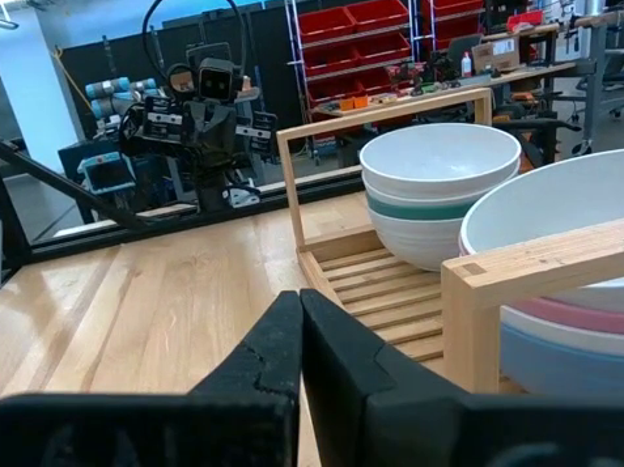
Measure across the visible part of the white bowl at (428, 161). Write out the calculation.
True size ≈ 14.2 cm
Edges: (363, 168), (520, 152)
Size in the image = √((520 − 363)² + (168 − 152)²) = 158 px
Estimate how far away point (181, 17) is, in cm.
428.6
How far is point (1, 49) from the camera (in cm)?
397.3
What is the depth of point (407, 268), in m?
0.469
